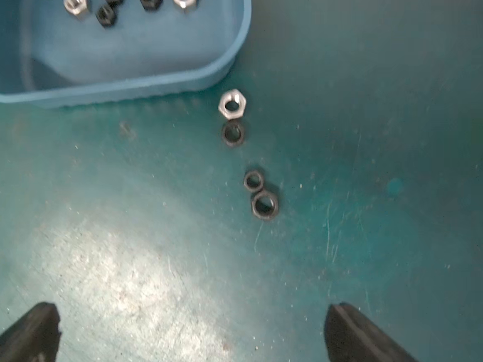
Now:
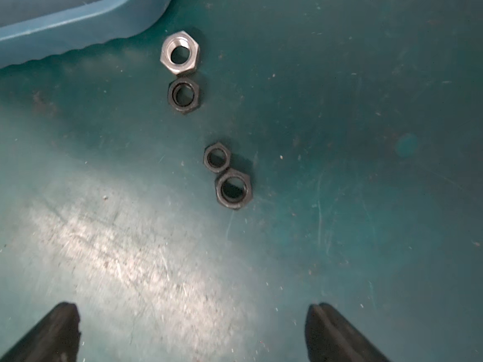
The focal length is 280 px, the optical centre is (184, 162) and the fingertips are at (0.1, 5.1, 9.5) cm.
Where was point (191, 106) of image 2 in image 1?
[237, 142]
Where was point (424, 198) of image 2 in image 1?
[408, 226]
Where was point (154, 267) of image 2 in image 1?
[197, 262]
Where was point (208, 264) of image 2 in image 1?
[239, 263]
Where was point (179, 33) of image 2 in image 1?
[233, 90]
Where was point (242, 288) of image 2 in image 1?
[265, 285]
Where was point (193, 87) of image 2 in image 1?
[240, 129]
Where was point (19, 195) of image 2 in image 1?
[98, 196]
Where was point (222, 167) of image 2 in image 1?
[257, 188]
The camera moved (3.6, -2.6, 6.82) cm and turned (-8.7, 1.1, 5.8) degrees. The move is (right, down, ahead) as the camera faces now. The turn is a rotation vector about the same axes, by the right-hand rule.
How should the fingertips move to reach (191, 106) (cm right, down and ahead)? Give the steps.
In image 1: (237, 142)
Lens distortion: small
Corrected for the turn = (237, 142) rotated by (8.7, -1.1, -5.8) degrees = (228, 94)
Shift in x = 228 - 191 = 37 px
Pixels from centre = 228 - 184 = 44 px
Depth = (focal length · move right - pixels from centre · move ahead) / shift = (280 · 3.6 - 44 · 6.82) / 37 = (1008 - 300.08) / 37 = 707.92 / 37 = 19.1 cm
Right of the camera ≈ 0.5 cm
Down from the camera ≈ -3.6 cm
From the fingertips = (right, down, depth) - fingertips = (0.5, -3.6, 19.1) - (0.1, 5.1, 9.5) = (0.4, -8.7, 9.6) cm
Would the fingertips close on that exact spot? no
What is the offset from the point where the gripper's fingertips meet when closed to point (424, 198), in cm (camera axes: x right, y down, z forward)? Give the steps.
In image 1: (408, 226)
Lens distortion: small
Corrected for the turn = (408, 226) rotated by (8.7, -1.1, -5.8) degrees = (399, 160)
Shift in y = 160 - 198 = -38 px
Pixels from centre = 160 - 162 = -2 px
Depth = (focal length · move down - pixels from centre · move ahead) / shift = (280 · (-2.6) - (-2) · 6.82) / (-38) = (-728 - (-13.64)) / (-38) = -714.36 / (-38) = 18.8 cm
Right of the camera = (x - centre x) · depth / focal length = (424 - 184) · 18.8 / 280 = 16.1 cm
Down from the camera = (y - centre y) · depth / focal length = (198 - 162) · 18.8 / 280 = 2.4 cm
From the fingertips = (right, down, depth) - fingertips = (16.1, 2.4, 18.8) - (0.1, 5.1, 9.5) = (16.0, -2.7, 9.3) cm
Would the fingertips close on that exact spot? no
